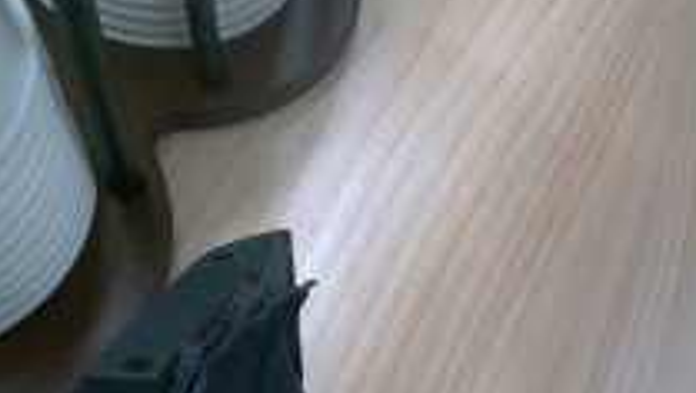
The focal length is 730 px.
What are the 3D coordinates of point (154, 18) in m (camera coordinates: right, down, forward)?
(-0.047, -0.044, 0.199)

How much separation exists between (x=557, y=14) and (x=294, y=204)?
0.118 m

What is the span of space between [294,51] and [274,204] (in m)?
0.046

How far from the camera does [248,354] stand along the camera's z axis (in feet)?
0.280

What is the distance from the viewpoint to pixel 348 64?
22.7cm

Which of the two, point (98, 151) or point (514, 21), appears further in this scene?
point (514, 21)

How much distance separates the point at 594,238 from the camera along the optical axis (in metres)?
0.205

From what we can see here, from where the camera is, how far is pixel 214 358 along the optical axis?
7.7 cm

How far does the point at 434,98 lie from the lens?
0.735 feet

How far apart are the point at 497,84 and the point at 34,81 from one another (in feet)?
0.440

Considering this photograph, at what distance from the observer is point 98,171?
18.7cm

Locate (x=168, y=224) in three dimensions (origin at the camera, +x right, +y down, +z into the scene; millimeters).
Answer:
(-43, 7, 188)

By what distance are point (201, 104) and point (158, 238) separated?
0.129 feet

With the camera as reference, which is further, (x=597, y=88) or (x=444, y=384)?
(x=597, y=88)

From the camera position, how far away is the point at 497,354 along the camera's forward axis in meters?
0.185

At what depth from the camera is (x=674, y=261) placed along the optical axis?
0.668 feet

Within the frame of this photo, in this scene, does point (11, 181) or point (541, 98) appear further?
point (541, 98)
